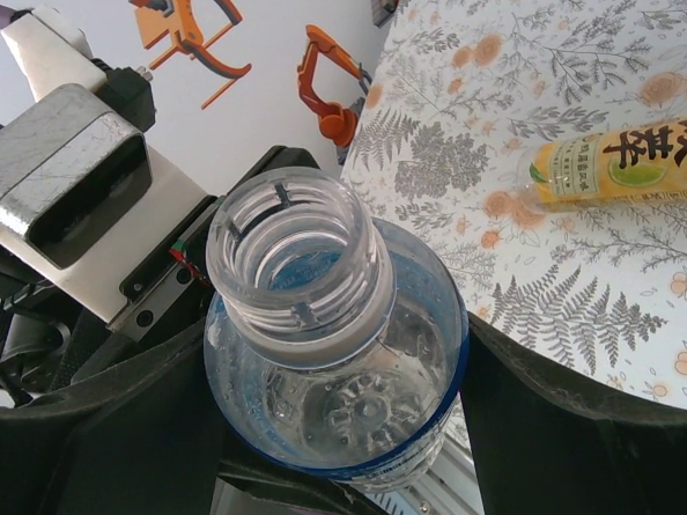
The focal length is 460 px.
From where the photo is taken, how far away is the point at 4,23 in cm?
13.8

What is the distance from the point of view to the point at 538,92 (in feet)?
1.567

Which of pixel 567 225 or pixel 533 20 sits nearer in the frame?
pixel 567 225

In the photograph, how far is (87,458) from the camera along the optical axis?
6.3cm

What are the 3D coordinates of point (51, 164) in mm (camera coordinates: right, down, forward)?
(-75, -24, 117)

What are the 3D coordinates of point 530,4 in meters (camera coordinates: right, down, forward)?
(0.213, -0.289, 0.511)

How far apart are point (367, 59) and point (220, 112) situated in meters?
0.285

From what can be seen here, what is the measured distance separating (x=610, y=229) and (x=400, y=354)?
1.181ft

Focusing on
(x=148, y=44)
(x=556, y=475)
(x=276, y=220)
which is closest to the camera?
(x=556, y=475)

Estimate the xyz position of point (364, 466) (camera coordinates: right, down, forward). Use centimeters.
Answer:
(0.5, 4.8, 10.4)

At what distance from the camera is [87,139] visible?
121 mm

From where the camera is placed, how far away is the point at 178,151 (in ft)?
2.222

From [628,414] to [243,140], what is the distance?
0.723 metres

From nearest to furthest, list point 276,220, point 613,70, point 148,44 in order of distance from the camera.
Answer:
point 276,220
point 613,70
point 148,44

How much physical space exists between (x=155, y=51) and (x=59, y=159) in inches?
23.64

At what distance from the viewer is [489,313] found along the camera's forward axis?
1.541ft

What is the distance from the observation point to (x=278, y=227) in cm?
9.8

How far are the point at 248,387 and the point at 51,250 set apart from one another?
0.071 metres

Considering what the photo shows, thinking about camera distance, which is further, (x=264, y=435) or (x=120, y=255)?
(x=120, y=255)

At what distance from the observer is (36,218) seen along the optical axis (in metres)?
0.112

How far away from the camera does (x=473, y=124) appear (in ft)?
1.781

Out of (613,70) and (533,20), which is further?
(533,20)

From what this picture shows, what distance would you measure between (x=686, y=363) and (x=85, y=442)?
15.46 inches
